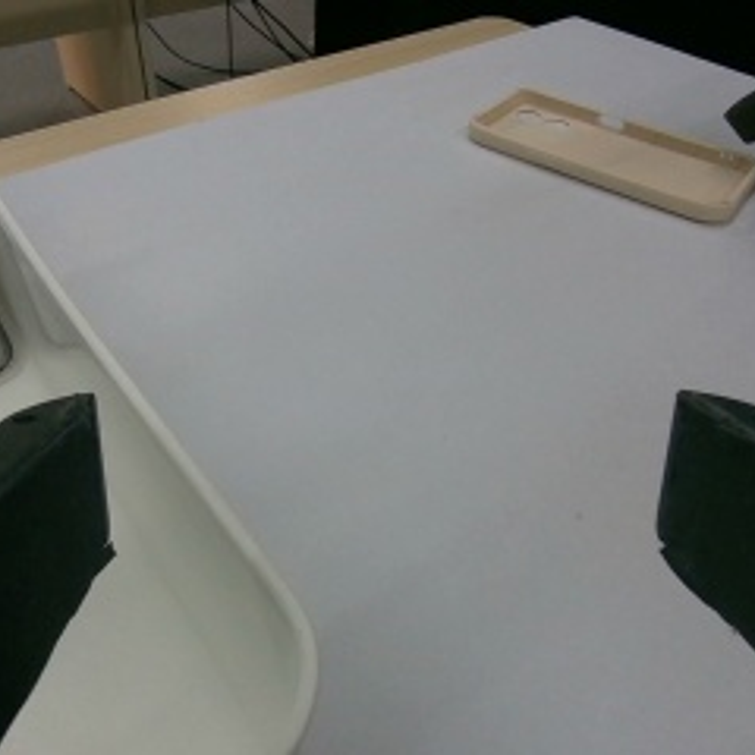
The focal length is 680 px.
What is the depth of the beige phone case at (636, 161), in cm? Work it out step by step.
True span ≈ 17.1 cm
Endpoints: (479, 114), (747, 195)
Apparent span = √((747 − 479)² + (195 − 114)²) = 280 px
Depth = focal length × true span ÷ apparent span = 680 × 17.1 ÷ 280 = 41.5 cm
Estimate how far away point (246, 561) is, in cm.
12.0
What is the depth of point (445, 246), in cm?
35.5
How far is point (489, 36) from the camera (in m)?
0.66
